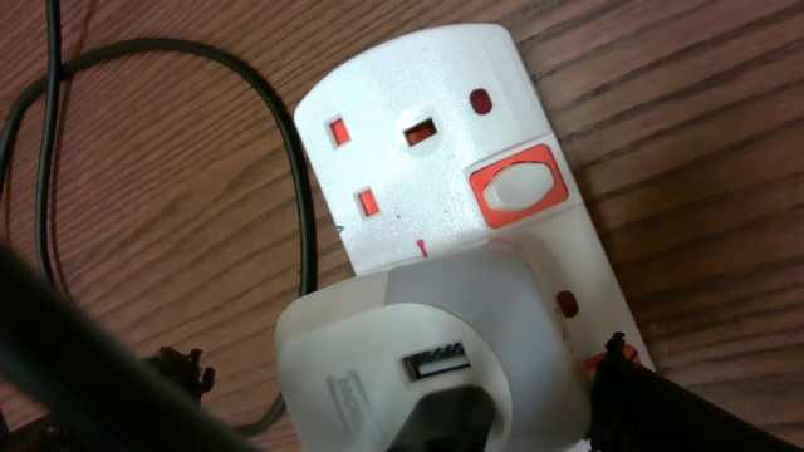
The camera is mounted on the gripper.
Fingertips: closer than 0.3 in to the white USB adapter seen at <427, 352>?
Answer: No
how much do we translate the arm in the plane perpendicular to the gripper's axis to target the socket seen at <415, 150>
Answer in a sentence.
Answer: 0.2 in right and 1.7 in up should do it.
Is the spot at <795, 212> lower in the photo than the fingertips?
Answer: No.
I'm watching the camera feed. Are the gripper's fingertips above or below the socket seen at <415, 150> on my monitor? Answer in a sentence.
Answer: The gripper's fingertips appear below the socket seen at <415, 150> in the photo.
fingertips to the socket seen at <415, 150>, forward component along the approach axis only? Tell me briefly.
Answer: 1.4 in from the fingertips.
